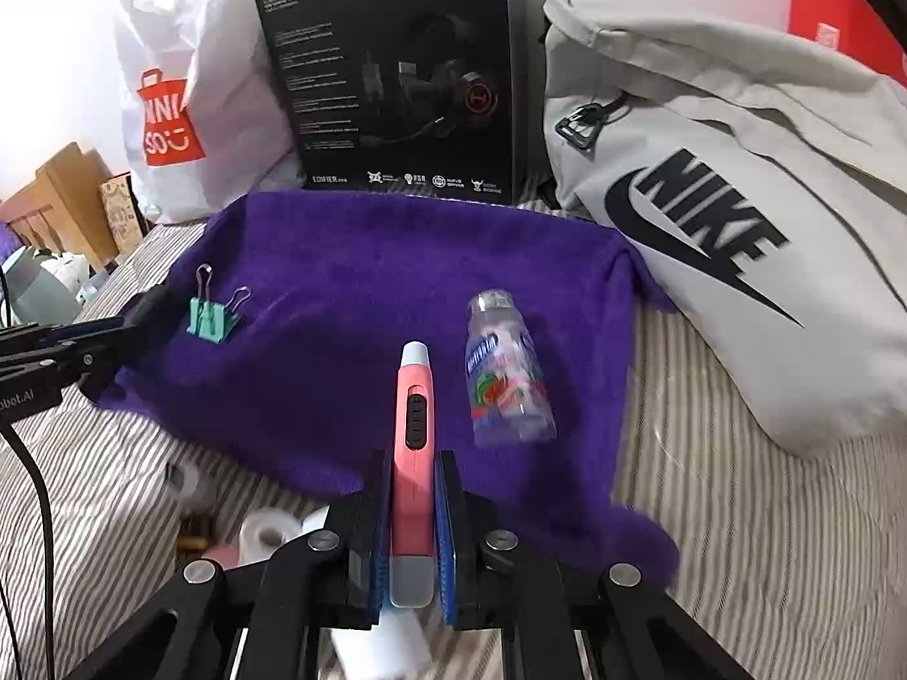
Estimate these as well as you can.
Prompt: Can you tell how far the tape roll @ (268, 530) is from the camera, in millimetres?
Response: The depth is 153 millimetres.

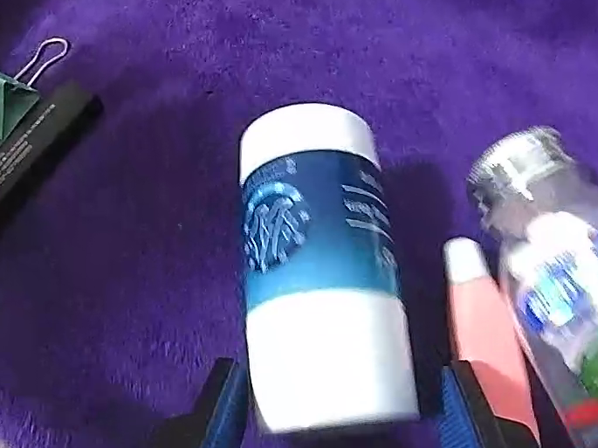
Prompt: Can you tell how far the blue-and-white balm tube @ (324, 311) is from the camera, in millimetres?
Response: The depth is 106 millimetres.

